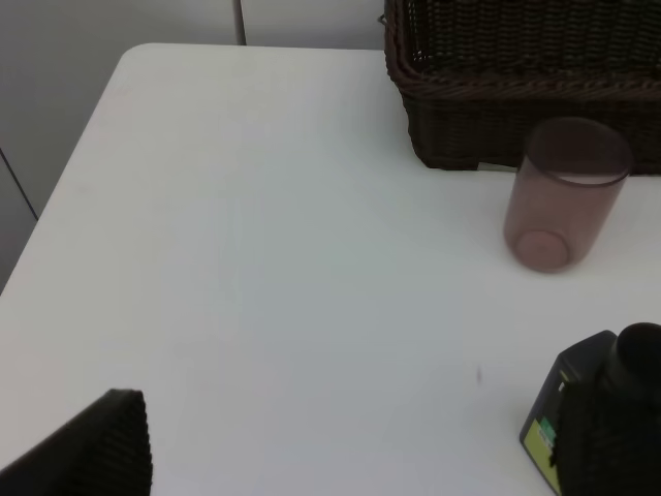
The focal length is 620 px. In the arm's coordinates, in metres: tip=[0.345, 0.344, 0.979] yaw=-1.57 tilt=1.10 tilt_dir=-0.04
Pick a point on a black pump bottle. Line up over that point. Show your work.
Black pump bottle: pixel (578, 377)
Spot straight below the gripper: below the image
Gap right in the image ≈ 0.120 m
Gap up in the image ≈ 0.087 m
Image right, in the arm's axes = (cos(yaw), sin(yaw)) = (cos(-1.57), sin(-1.57)) = (0.001, -1.000)
Image up, in the arm's axes = (-sin(yaw), cos(yaw)) = (1.000, 0.001)
Move = gap right × image right + gap up × image up = 0.120 × (0.001, -1.000) + 0.087 × (1.000, 0.001) = (0.087, -0.120) m
Target = tip + move = (0.345, 0.344) + (0.087, -0.120) = (0.432, 0.224) m
Length of the move = √(0.087² + (-0.120)²) = 0.148 m
Lined up to begin with (within 0.02 m)? 0.148 ≥ 0.02, so no
